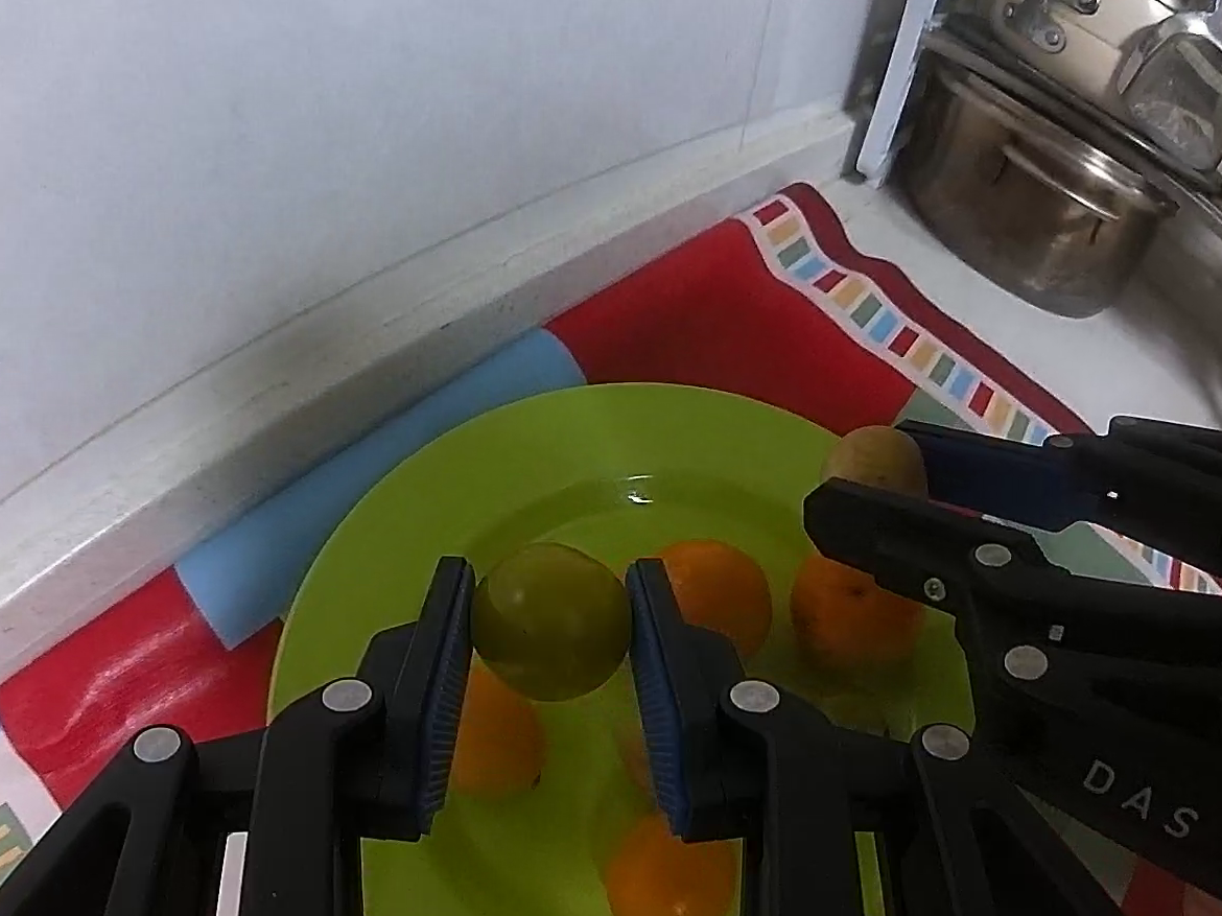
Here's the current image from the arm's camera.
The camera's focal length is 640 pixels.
true width of the green round fruit at (x=547, y=616): 2.6 cm
the colourful cloth camera depth: 27.2 cm
